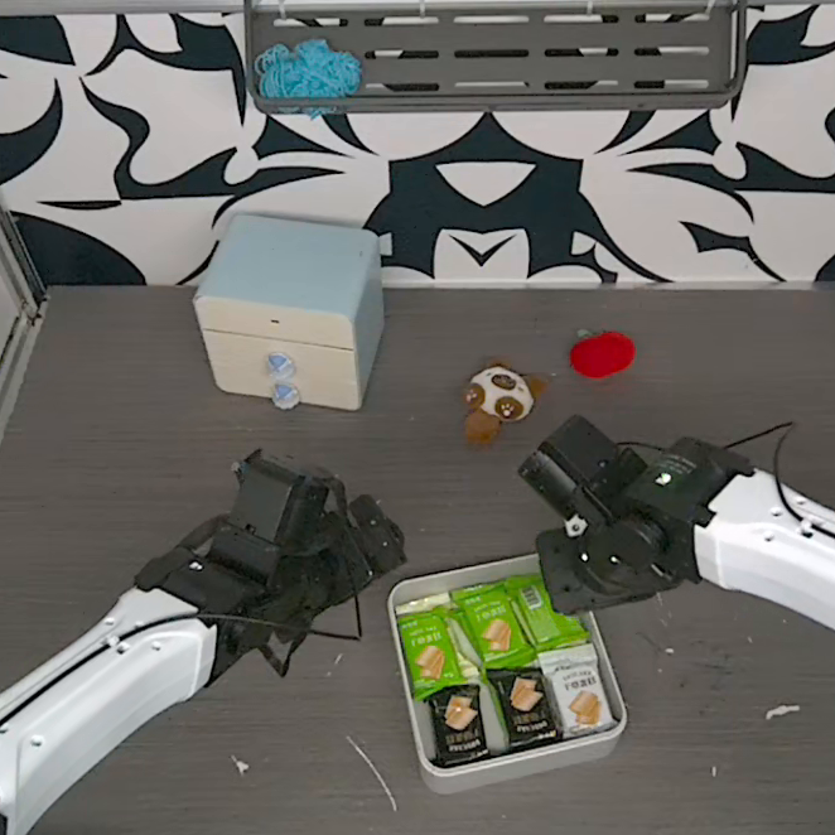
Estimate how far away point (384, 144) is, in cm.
110.9
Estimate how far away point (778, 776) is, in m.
0.856
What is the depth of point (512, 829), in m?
0.823
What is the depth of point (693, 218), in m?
1.191
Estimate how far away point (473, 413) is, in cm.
108.6
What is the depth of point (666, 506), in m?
0.591
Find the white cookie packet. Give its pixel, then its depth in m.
(573, 677), 0.872 m
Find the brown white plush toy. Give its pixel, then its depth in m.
(497, 392), 1.081 m
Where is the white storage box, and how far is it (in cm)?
(435, 775), 80.5 cm
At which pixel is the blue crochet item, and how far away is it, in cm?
(318, 77), 92.0 cm
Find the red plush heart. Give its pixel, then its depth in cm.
(599, 356), 114.1 cm
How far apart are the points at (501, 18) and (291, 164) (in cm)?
29.7
